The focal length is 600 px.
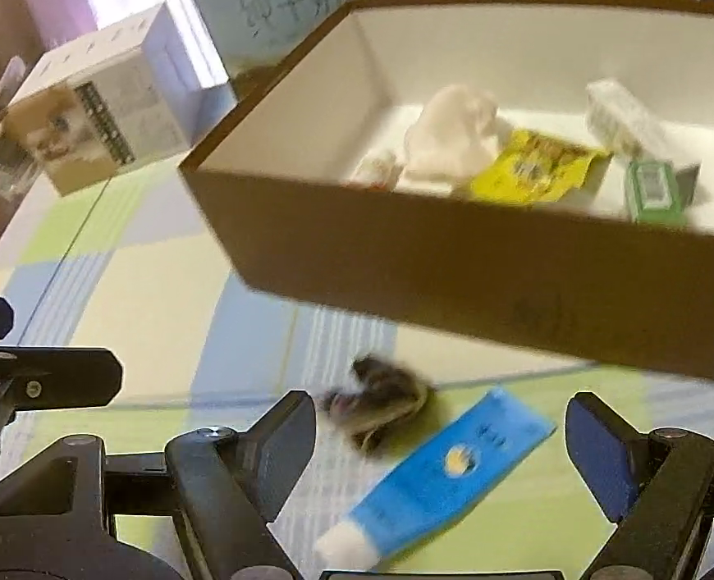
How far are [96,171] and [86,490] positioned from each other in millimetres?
655

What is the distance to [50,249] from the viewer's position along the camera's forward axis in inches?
23.84

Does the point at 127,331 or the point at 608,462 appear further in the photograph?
the point at 127,331

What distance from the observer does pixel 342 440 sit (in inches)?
14.30

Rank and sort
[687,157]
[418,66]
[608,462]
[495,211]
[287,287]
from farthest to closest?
[418,66] > [287,287] > [687,157] > [495,211] > [608,462]

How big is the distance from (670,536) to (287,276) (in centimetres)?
37.8

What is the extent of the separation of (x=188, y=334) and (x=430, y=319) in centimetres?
19.3

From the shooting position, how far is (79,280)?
552 millimetres

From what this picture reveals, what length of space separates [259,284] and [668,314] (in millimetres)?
291

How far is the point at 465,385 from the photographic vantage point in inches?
14.23

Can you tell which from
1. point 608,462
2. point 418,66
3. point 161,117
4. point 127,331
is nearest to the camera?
point 608,462

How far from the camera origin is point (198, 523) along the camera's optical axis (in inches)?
2.83

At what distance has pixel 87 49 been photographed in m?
0.607

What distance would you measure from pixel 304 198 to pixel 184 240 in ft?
0.779

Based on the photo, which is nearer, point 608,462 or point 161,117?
point 608,462

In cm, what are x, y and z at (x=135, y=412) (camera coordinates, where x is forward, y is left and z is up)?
(42.5, 16.4, -9.0)

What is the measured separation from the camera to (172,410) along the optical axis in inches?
16.39

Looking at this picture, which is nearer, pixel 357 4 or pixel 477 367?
pixel 477 367

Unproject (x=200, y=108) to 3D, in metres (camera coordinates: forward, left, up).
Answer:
(0.706, 0.194, 0.216)

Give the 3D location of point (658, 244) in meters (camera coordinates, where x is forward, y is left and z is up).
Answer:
(0.247, -0.133, 0.020)

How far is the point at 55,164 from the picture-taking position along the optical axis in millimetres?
637

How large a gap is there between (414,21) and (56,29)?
1.479m

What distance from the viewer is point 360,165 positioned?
49.9 cm
